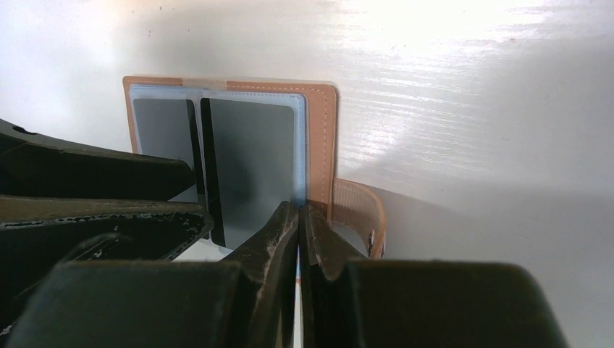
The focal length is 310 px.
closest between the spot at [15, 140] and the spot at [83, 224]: The spot at [83, 224].
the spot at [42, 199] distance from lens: 112 millimetres.
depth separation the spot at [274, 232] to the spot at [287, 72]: 40 millimetres.
